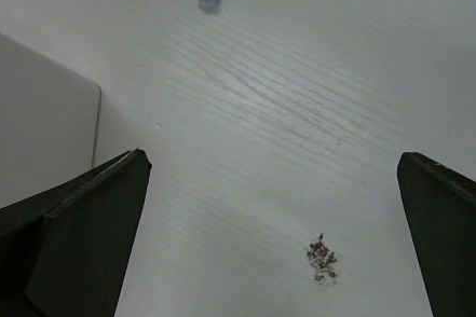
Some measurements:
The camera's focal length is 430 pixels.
What distance along the pointing axis separates the jaws from the organizer at (x=4, y=125)?
0.025 m.
Relative to my gripper, is the organizer at (x=4, y=125) on the left or the right?
Left.
